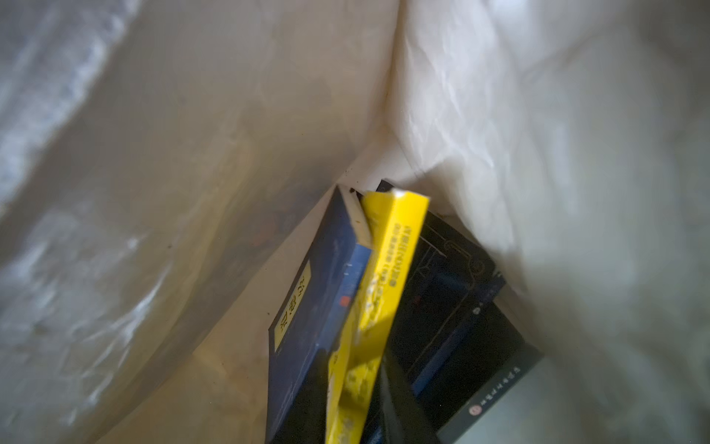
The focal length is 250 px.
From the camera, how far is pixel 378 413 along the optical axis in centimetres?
10.9

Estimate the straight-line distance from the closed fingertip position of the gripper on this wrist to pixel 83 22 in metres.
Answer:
0.114

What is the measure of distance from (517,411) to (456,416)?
30 millimetres

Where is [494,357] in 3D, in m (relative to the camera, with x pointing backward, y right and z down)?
(-0.128, 0.073, 0.066)

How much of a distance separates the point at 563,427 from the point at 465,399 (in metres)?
0.041

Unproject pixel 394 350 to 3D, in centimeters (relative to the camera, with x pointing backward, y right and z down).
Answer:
(-16.6, 2.8, 8.2)

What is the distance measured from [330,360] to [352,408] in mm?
18

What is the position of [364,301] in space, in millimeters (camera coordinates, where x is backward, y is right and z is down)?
(-89, 4, 28)

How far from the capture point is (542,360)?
122 mm

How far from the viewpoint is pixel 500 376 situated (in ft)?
0.408

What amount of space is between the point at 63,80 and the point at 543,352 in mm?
191

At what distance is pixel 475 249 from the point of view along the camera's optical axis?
0.146 metres

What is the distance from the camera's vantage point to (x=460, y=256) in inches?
5.96

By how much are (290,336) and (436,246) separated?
4.76 inches

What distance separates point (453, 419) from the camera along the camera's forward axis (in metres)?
0.132

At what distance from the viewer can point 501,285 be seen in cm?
13.4

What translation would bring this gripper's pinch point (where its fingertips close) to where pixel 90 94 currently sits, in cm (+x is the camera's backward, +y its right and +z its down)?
(3.9, -6.0, -7.7)

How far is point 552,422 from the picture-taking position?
11.6cm

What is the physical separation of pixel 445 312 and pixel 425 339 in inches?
0.80

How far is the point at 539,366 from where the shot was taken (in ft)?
0.401
